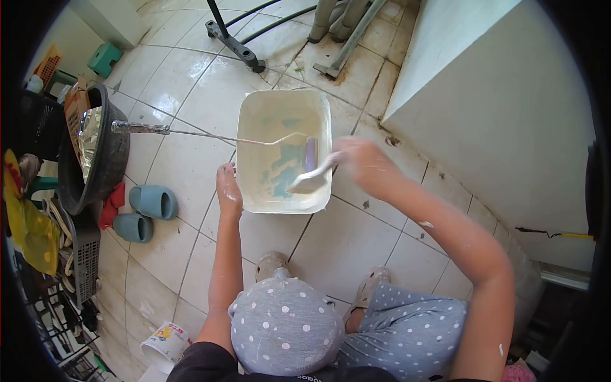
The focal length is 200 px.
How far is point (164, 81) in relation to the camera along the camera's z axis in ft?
1.970

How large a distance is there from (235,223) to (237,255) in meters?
0.071

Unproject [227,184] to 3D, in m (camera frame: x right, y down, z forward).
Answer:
(-0.161, -0.013, 0.398)

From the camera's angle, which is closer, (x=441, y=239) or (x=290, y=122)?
(x=441, y=239)

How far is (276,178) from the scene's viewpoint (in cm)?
57.8

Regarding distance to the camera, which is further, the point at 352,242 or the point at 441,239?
the point at 352,242

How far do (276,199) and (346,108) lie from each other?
1.224 ft

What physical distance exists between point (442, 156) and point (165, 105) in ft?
3.628

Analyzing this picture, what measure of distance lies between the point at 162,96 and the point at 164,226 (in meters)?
0.535

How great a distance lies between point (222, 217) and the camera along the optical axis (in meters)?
0.384

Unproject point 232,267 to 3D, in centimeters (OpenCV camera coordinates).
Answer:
(-14.4, 15.8, 36.4)

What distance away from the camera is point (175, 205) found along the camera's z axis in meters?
0.559

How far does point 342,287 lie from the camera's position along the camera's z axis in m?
0.588

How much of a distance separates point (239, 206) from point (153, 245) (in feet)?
1.658

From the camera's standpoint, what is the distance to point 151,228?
1.839ft

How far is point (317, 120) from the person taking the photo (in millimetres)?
545

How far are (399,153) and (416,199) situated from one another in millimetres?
424

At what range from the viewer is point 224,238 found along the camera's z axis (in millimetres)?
371

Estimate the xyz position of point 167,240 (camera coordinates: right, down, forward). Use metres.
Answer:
(-0.494, 0.181, 0.574)

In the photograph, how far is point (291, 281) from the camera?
0.222 m
